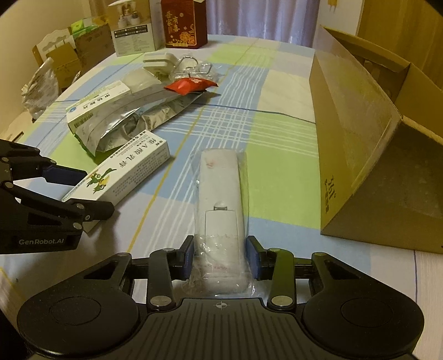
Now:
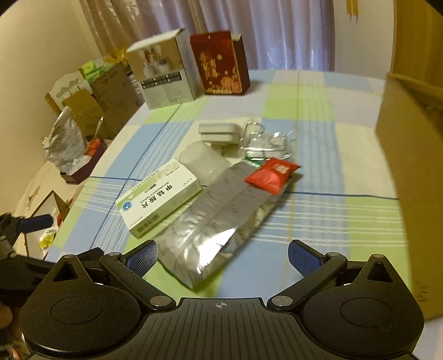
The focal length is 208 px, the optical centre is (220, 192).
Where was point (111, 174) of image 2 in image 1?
[70, 98]
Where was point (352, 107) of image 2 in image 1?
[295, 64]
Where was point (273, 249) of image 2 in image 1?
[172, 137]
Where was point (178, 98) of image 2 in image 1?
[142, 48]
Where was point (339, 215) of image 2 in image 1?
[244, 121]
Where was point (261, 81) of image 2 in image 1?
[219, 41]
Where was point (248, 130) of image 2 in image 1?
[183, 62]
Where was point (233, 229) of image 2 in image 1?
[138, 109]
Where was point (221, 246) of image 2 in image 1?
[124, 118]
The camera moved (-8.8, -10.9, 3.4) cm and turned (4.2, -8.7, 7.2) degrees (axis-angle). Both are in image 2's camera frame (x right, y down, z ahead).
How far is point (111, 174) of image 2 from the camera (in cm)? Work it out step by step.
In image 1: (70, 98)
Lens distortion: too large to triangulate
Depth by eye: about 37.1 cm
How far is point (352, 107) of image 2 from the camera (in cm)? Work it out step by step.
In image 1: (295, 64)
Lens distortion: too large to triangulate
Depth by eye: about 35.5 cm
